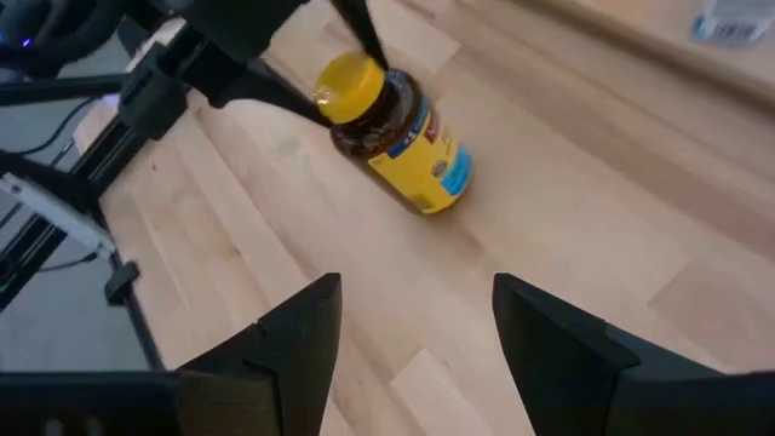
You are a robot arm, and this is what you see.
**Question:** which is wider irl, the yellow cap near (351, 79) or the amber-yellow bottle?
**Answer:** amber-yellow bottle

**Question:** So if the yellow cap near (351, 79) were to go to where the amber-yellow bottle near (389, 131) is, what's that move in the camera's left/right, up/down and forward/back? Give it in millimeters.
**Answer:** 23 right, 29 down, 15 forward

